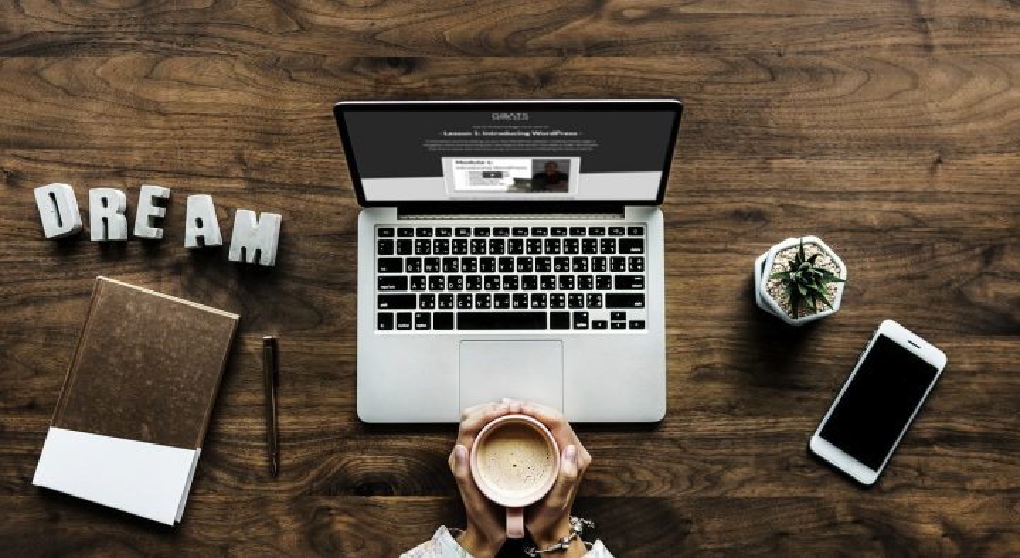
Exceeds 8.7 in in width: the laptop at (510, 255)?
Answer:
Yes.
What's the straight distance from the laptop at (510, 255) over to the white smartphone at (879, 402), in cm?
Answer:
38.9
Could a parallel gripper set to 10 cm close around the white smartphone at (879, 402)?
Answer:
Yes.
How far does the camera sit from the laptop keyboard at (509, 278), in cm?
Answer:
97.4
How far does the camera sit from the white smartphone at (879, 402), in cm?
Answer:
97.3
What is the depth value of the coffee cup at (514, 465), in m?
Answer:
0.954
